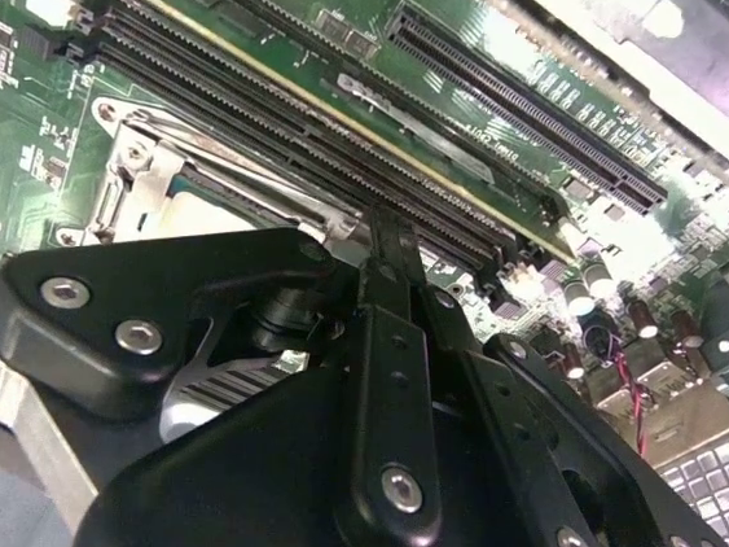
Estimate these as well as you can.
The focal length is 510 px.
Along the camera's viewing axis, the spot at pixel (330, 450) is seven centimetres out.
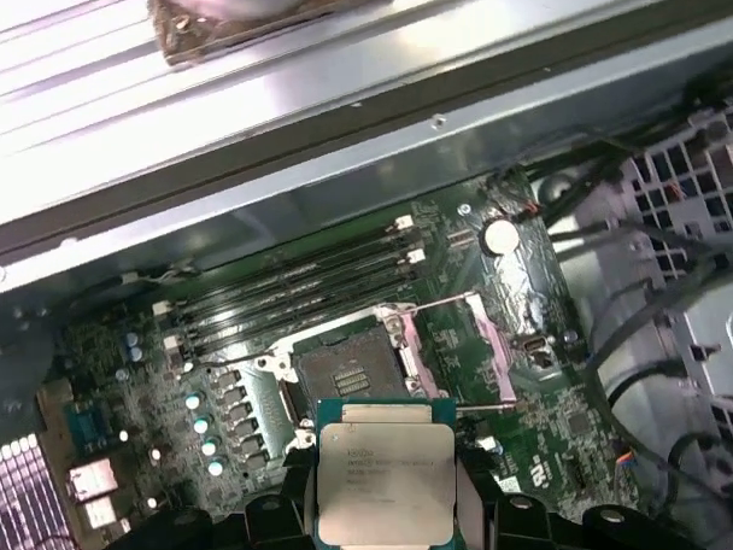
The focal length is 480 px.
Along the camera's viewing axis, the spot at pixel (498, 118) is fifteen centimetres out.
